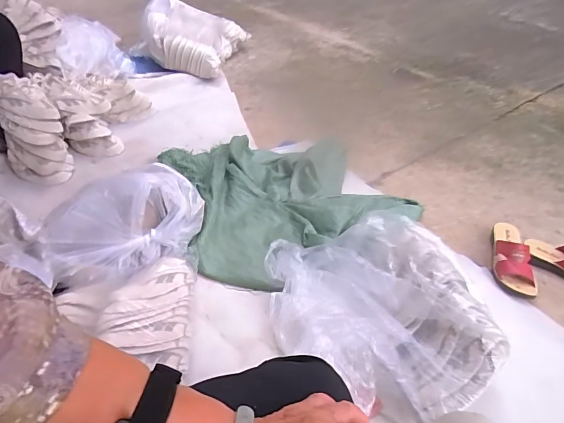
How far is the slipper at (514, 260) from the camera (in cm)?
98.0
